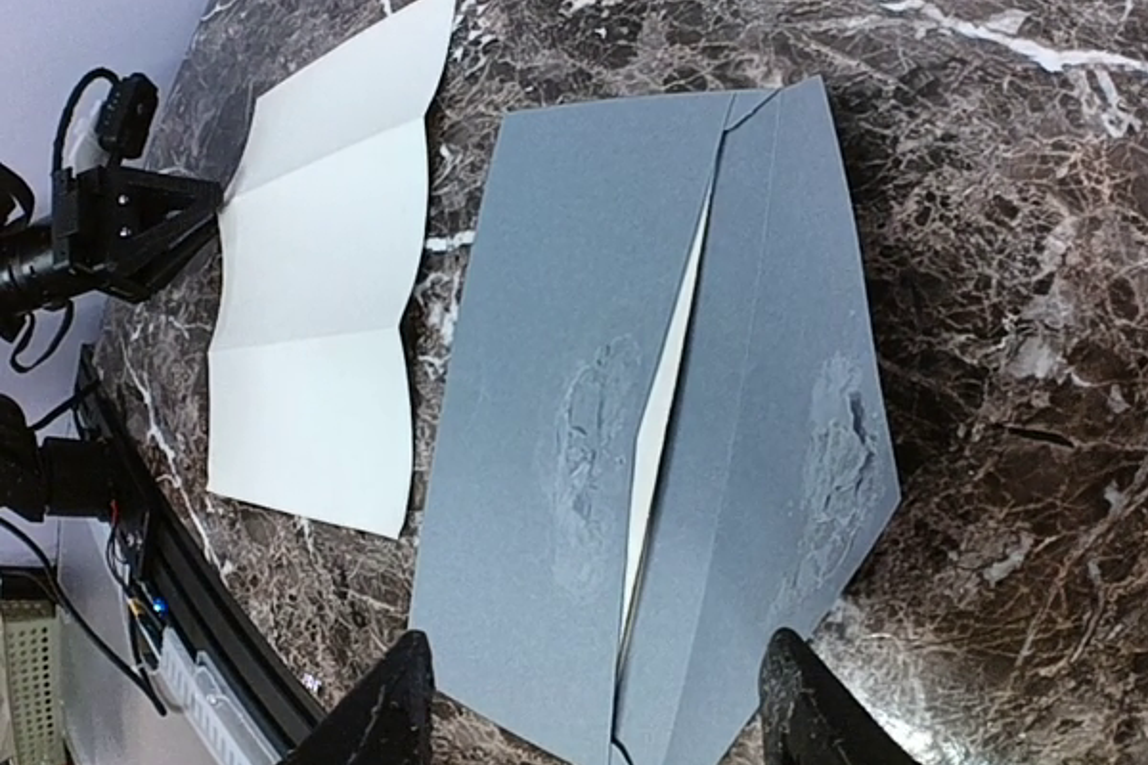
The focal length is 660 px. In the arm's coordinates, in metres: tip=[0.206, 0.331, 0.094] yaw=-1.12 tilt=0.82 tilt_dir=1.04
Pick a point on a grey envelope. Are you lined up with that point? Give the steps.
Grey envelope: pixel (775, 496)
Spot straight below the gripper: (742, 587)
Error right in the image ≈ 0.008 m
Error up in the image ≈ 0.024 m
Image right, in the arm's axes = (cos(yaw), sin(yaw)) = (cos(-1.12), sin(-1.12)) = (0.436, -0.900)
Image up, in the arm's axes = (-sin(yaw), cos(yaw)) = (0.900, 0.436)
Move = error right × image right + error up × image up = 0.008 × (0.436, -0.900) + 0.024 × (0.900, 0.436) = (0.025, 0.003) m
Target = tip + move = (0.206, 0.331) + (0.025, 0.003) = (0.231, 0.334) m
Distance to move = √(0.025² + 0.003²) = 0.025 m
Lined up (within 0.02 m)? 0.025 ≥ 0.02, so no
